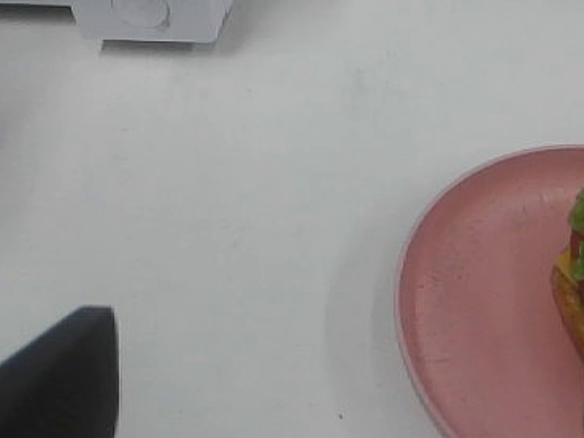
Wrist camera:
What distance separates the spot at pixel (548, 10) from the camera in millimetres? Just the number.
544
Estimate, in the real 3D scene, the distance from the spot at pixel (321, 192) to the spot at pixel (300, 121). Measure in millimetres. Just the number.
61
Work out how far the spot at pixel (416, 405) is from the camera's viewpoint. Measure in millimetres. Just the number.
375
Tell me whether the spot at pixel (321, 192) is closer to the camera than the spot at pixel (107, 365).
No.
